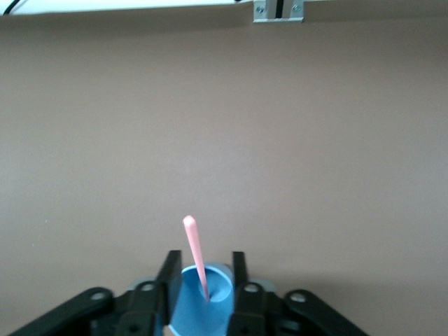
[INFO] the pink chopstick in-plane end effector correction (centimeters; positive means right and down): (-1.9, -0.3)
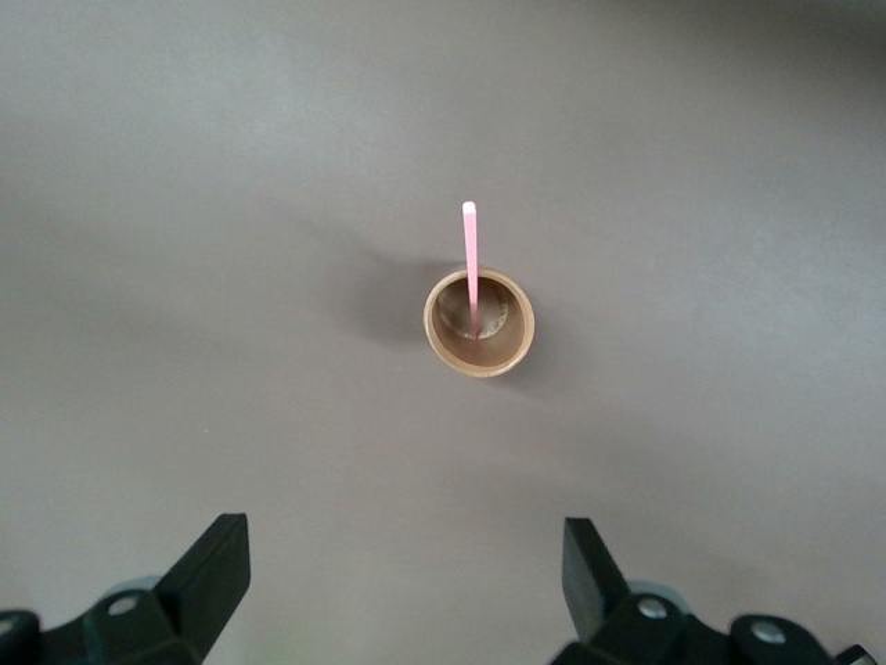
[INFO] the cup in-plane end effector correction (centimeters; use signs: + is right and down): (+6.1, -1.4)
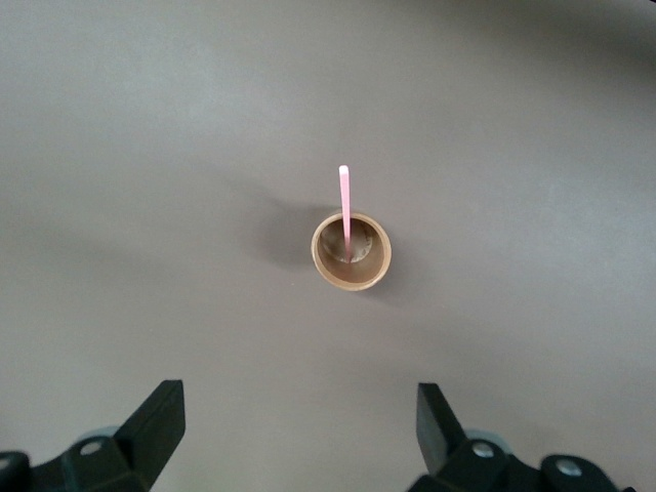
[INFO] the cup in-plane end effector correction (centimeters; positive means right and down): (+5.8, +0.0)
